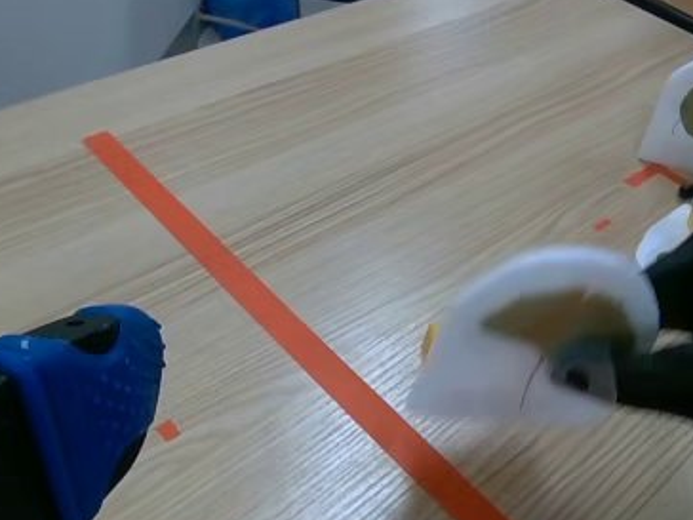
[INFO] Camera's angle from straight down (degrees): 47°
